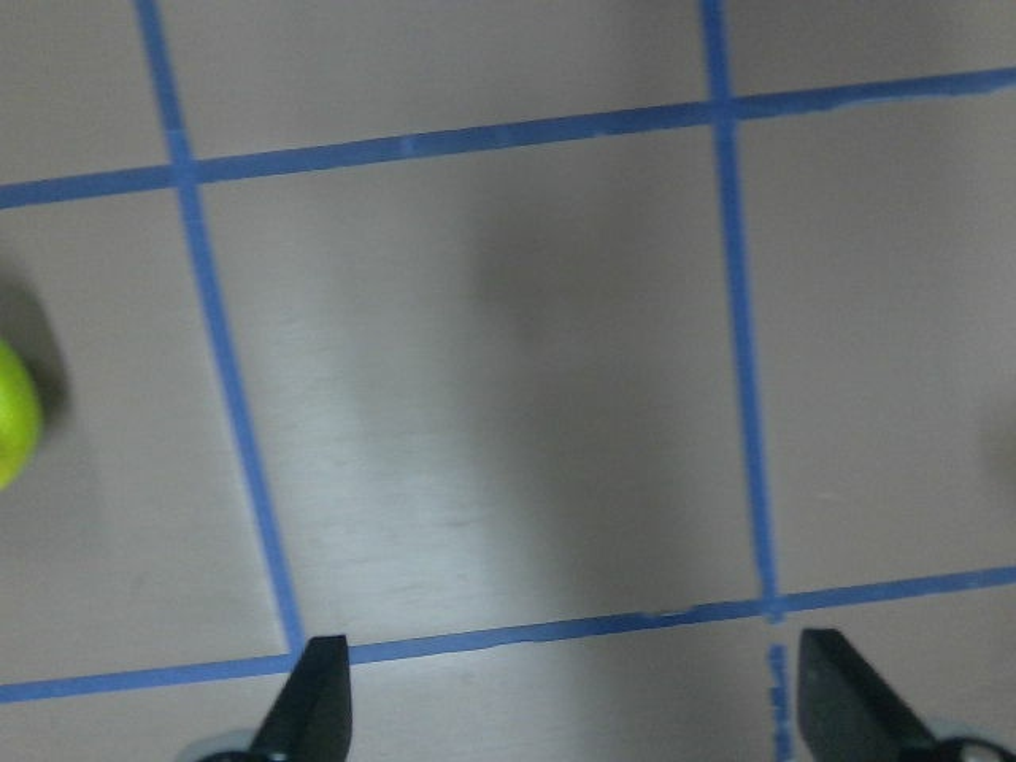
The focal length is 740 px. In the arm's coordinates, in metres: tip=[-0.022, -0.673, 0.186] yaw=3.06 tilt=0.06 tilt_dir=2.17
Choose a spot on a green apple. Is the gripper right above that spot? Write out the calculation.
Green apple: at (19, 400)
Where the gripper would land: (526, 441)
Offset right in the picture ≈ -0.213 m
Offset up in the picture ≈ 0.032 m
Picture right, in the arm's axes = (cos(yaw), sin(yaw)) = (cos(3.06), sin(3.06)) = (-0.997, 0.082)
Picture up, in the arm's axes = (-sin(yaw), cos(yaw)) = (-0.082, -0.997)
Move = offset right × picture right + offset up × picture up = -0.213 × (-0.997, 0.082) + 0.032 × (-0.082, -0.997) = (0.210, -0.049) m
Target = tip + move = (-0.022, -0.673) + (0.210, -0.049) = (0.188, -0.722) m
Distance to move = √(0.210² + (-0.049)²) = 0.216 m
Lined up (within 0.02 m)? 0.216 ≥ 0.02, so no
